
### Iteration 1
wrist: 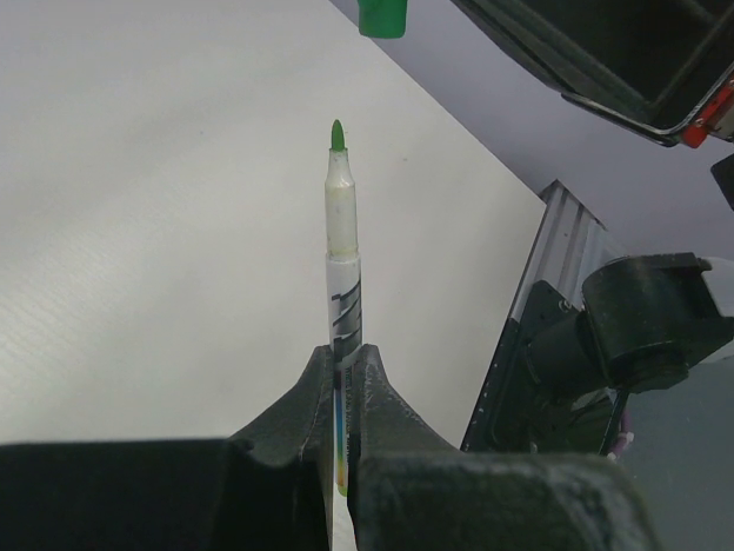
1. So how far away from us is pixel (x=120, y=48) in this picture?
34.8cm.
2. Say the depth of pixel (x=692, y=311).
29.3cm.

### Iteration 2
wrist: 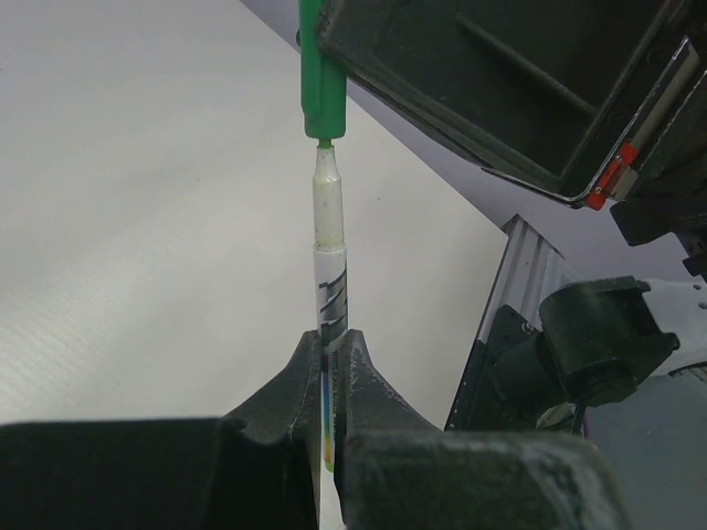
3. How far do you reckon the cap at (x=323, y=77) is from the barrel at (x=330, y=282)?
5.6cm.
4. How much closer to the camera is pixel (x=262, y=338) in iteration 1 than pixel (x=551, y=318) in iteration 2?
5.0cm.

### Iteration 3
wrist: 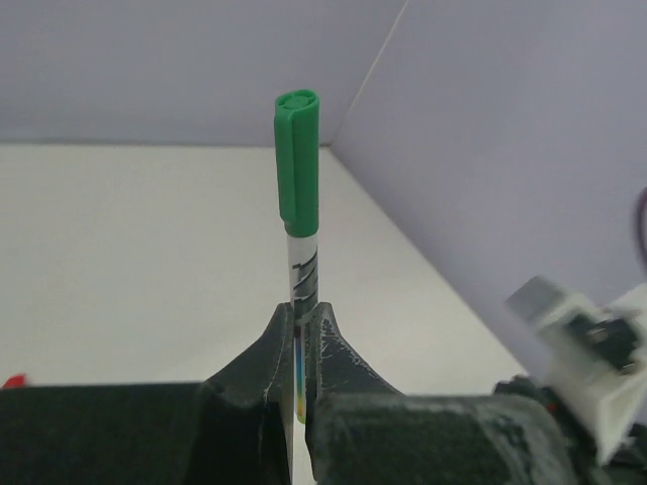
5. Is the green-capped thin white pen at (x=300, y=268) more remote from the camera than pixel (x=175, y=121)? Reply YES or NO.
NO.
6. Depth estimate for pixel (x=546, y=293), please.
18.9cm.
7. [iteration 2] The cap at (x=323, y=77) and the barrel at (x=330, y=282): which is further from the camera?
The barrel.
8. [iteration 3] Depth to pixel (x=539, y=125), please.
58.1cm.
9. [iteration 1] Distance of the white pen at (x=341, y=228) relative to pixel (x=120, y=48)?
33.3cm.
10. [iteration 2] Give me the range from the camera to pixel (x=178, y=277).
31.3cm.
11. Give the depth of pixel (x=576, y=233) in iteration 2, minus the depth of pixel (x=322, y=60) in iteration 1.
12.9cm.
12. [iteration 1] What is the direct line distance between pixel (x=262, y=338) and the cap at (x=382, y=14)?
22.9cm.
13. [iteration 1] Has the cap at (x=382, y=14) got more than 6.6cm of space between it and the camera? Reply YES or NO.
YES.
